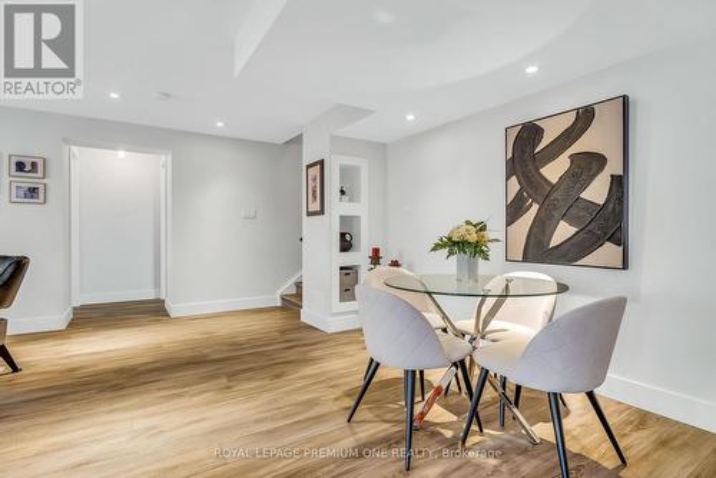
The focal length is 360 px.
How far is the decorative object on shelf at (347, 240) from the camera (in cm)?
428.9
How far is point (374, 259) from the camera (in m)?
4.186
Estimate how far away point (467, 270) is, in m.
2.355
